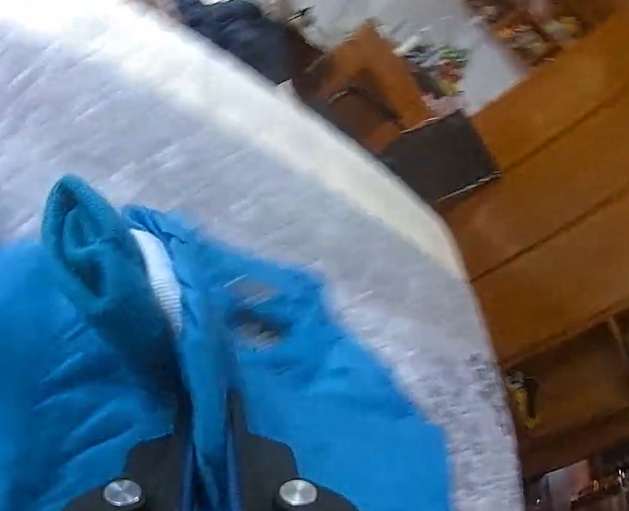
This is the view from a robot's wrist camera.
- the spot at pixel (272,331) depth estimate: 357 mm.
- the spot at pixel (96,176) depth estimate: 304 mm.
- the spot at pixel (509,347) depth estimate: 1623 mm.
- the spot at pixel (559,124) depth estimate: 1711 mm.
